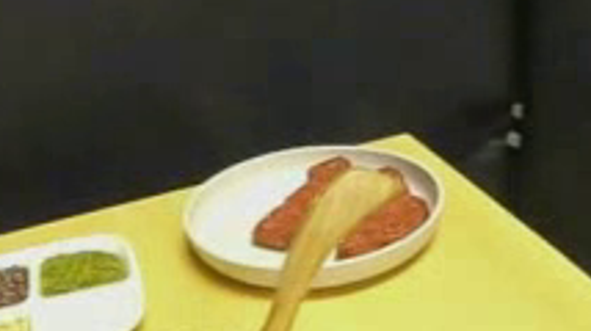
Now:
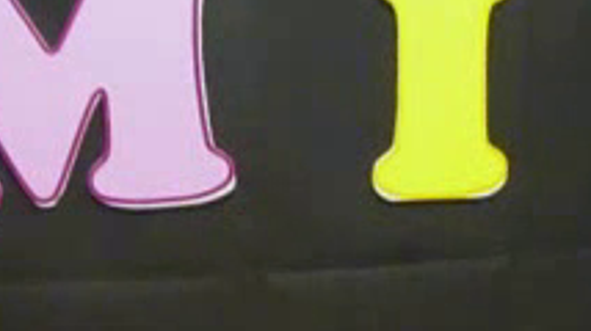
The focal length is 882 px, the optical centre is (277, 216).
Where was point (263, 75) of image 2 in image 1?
out of view
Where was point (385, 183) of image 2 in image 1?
out of view
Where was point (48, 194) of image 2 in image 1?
out of view
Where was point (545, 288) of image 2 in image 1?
out of view
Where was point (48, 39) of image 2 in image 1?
out of view
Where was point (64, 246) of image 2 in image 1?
out of view
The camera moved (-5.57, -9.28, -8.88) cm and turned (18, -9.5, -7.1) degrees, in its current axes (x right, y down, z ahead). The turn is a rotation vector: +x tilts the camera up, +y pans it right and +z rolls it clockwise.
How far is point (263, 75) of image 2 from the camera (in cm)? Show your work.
Match in image 1: out of view, so can't triangulate
Estimated depth ≈ 89.1 cm
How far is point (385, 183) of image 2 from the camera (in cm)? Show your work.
Match in image 1: out of view, so can't triangulate
Estimated depth ≈ 93.5 cm
